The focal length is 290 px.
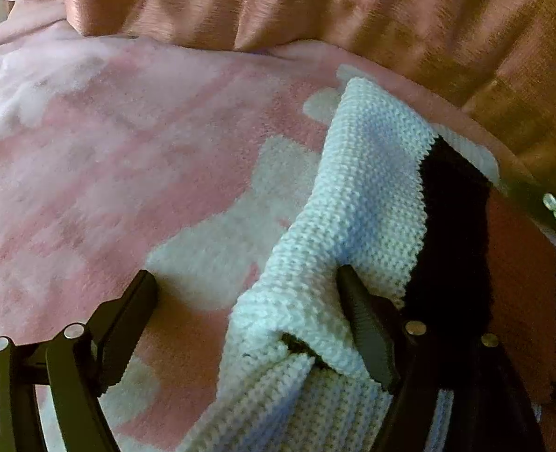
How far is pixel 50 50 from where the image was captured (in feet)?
0.536

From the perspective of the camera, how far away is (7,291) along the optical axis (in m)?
0.085

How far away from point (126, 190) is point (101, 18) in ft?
0.597

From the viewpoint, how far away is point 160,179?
0.454ft

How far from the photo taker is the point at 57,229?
10.8cm

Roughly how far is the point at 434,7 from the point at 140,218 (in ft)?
0.810

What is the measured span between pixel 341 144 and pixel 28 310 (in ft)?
0.563

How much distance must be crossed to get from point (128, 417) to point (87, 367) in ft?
0.134

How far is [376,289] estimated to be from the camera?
116mm

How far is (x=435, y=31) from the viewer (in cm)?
16.6

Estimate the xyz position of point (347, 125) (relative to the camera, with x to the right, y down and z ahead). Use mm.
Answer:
(40, -55, 151)

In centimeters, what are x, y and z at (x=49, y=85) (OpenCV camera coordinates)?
(-17.0, -10.3, 14.5)

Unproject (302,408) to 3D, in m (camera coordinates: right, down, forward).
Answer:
(0.011, 0.069, 0.093)

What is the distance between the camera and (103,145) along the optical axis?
0.138m

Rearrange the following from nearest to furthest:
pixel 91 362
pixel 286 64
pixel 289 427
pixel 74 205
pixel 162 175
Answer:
pixel 91 362
pixel 289 427
pixel 74 205
pixel 162 175
pixel 286 64

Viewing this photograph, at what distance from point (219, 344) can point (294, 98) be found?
0.571 ft

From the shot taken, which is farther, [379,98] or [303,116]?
[303,116]

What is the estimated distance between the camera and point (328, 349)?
9.5cm

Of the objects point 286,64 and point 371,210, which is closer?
point 371,210

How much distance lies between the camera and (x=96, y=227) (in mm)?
115

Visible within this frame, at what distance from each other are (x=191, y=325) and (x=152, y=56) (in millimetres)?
198

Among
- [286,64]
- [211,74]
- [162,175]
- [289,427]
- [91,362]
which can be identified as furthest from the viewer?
[286,64]
